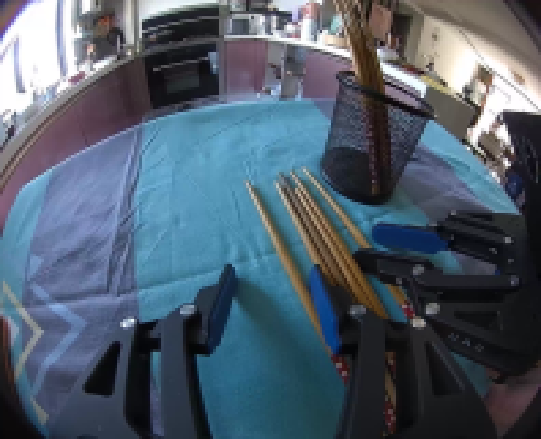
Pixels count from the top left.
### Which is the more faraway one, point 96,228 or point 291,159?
point 291,159

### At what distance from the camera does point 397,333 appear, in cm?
6.2

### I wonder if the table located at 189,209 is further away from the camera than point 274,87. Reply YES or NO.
NO

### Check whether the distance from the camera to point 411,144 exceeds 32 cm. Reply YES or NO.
NO

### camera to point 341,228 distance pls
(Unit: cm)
15.4

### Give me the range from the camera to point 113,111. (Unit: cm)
94.8

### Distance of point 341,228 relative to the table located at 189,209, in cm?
11.8

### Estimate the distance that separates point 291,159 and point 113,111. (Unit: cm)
147.0

